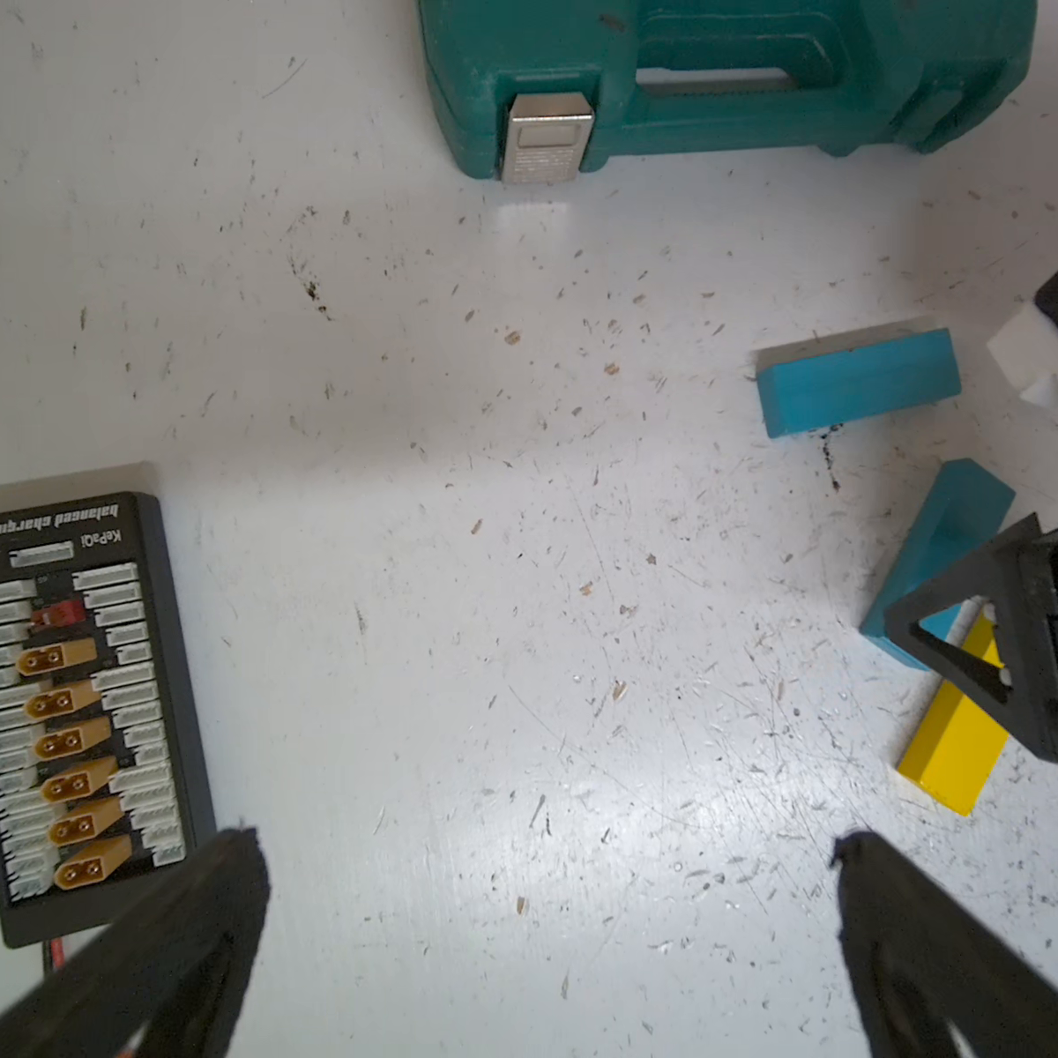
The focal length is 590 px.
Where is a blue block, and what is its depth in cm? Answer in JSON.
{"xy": [837, 387], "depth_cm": 26.4}
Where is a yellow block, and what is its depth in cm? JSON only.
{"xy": [954, 751], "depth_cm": 27.0}
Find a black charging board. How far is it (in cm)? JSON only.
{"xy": [55, 578], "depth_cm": 21.5}
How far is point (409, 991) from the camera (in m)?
0.246
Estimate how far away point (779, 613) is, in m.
0.273
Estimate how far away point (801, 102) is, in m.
0.238
